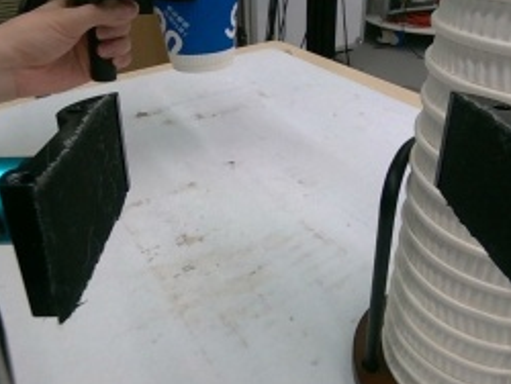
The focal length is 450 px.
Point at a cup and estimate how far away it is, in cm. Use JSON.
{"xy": [197, 21], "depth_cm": 36.4}
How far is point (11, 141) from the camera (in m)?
0.501
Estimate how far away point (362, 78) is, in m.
0.650
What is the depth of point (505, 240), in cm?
8.7
